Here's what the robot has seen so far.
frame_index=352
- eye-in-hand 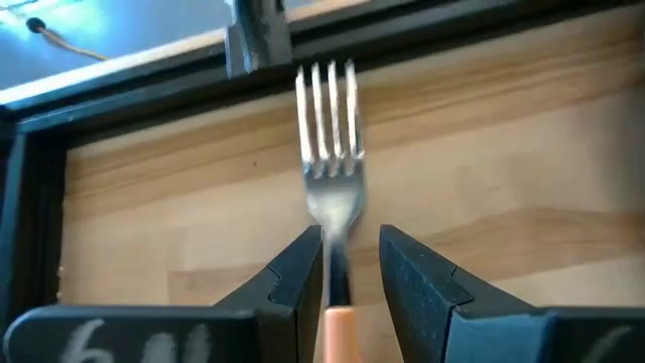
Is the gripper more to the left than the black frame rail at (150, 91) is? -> No
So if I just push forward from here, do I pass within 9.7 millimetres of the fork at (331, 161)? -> No
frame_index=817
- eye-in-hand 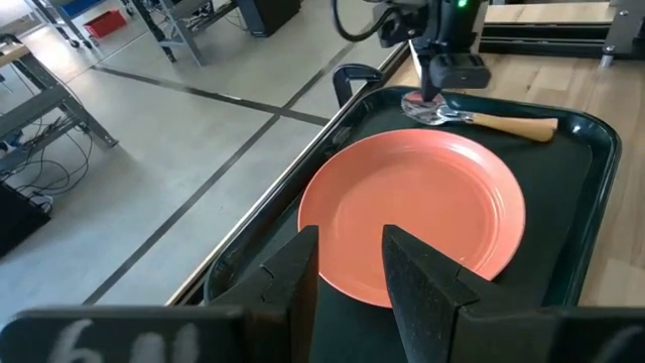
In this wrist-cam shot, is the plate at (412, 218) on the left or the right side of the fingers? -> right
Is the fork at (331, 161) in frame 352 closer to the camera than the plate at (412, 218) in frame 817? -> Yes
